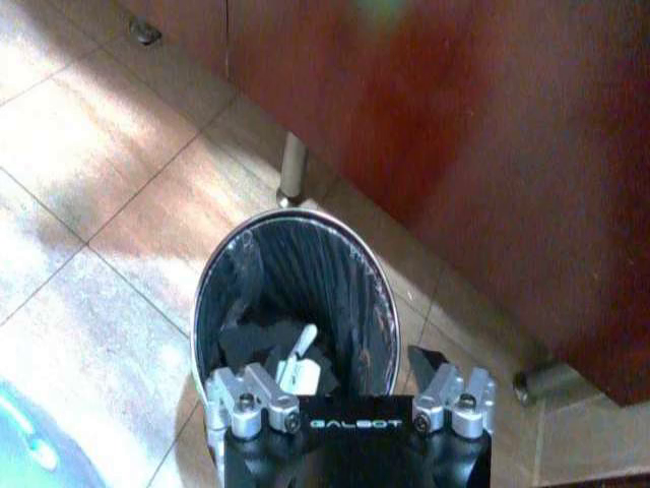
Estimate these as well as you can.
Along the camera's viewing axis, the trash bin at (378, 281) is 41 centimetres out.
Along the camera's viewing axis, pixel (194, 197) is 71 centimetres out.
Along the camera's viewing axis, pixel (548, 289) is 48 centimetres out.
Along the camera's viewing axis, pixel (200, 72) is 86 centimetres out.
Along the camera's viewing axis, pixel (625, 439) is 52 centimetres out.
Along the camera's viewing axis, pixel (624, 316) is 44 centimetres out.
